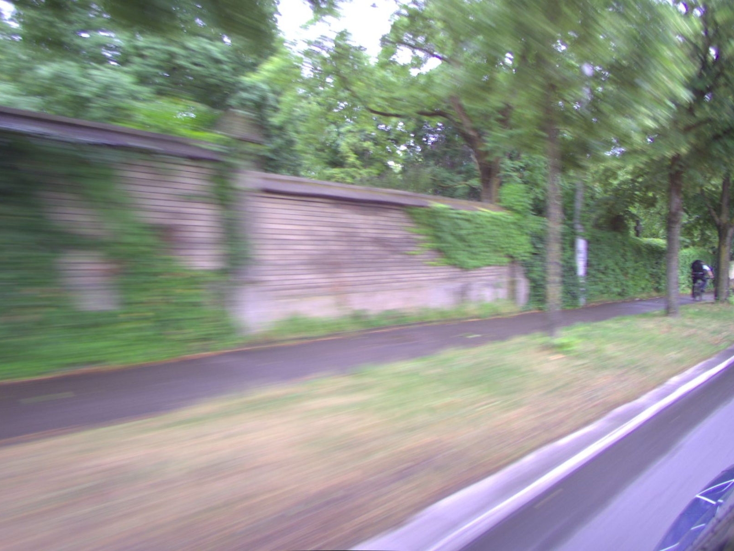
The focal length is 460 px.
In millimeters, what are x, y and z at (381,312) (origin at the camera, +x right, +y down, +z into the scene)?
(267, 660, 8551)

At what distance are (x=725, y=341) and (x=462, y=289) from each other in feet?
16.0

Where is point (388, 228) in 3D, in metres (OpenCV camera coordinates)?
(0.41, -0.88, 8.89)

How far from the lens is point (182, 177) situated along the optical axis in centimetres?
597

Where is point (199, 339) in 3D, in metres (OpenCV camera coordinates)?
(-2.20, 0.81, 5.90)

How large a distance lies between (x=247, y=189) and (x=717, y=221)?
20.3 m

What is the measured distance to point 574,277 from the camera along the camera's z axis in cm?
1401

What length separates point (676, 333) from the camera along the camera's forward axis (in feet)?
29.1

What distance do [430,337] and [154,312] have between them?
432 centimetres

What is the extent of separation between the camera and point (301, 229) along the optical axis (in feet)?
24.3

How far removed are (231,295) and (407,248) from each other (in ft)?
13.6

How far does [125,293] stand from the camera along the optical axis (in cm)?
531

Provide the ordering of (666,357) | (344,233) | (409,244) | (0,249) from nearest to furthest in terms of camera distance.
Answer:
1. (0,249)
2. (666,357)
3. (344,233)
4. (409,244)

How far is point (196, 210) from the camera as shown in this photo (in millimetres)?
6135

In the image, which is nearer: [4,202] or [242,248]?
[4,202]

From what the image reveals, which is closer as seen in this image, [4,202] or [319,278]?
[4,202]

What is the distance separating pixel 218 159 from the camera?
6.16m

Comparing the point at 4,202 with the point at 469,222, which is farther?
the point at 469,222

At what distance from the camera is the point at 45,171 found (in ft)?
15.9

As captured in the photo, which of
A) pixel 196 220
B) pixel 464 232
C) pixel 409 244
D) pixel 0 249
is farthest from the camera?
pixel 464 232

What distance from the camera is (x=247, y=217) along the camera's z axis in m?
6.43

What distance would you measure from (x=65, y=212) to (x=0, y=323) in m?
1.37

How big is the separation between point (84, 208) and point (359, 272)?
4.67 metres
